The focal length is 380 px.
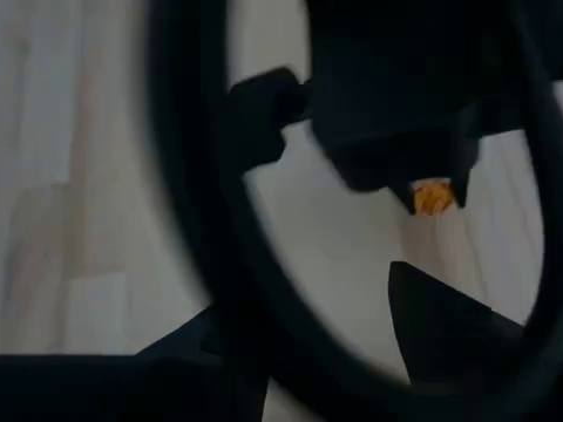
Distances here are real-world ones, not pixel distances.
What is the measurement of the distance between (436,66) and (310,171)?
0.640 ft

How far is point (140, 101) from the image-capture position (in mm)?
327

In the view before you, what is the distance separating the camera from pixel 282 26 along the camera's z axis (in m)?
0.337

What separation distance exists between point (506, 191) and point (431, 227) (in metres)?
0.064

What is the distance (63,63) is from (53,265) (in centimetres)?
18.4

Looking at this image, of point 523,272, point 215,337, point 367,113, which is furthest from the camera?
point 523,272

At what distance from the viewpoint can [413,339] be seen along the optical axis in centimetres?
8.8

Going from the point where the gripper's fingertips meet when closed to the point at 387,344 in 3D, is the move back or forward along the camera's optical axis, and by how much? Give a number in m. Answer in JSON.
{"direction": "forward", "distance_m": 0.141}

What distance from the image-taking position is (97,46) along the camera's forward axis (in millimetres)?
350

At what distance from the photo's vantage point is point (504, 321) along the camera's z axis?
6.6 cm

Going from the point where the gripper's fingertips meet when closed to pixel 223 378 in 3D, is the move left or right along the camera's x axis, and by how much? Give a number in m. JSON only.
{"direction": "left", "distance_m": 0.024}

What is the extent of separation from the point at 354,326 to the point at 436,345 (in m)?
0.187

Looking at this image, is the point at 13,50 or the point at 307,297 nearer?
the point at 307,297

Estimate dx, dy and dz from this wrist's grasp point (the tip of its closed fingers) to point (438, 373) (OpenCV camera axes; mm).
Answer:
(17, 14, -33)

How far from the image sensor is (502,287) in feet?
0.829

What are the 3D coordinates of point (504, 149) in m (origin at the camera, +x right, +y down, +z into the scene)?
(0.171, -0.047, 0.282)

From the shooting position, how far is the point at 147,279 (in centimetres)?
27.9

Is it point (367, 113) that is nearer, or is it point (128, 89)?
point (367, 113)

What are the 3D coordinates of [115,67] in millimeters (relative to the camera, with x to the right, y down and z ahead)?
(-147, -127, 341)

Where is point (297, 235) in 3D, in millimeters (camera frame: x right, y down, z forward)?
(12, 18, 278)

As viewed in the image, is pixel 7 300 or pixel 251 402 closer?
pixel 251 402

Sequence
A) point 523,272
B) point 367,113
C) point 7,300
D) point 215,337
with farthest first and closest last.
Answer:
point 7,300
point 523,272
point 367,113
point 215,337

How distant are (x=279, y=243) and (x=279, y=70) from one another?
12.3 centimetres

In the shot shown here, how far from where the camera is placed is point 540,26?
13.1 centimetres

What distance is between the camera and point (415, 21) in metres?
0.102

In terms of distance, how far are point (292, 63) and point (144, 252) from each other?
0.643 feet

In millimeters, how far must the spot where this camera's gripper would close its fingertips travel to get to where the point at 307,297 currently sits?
161
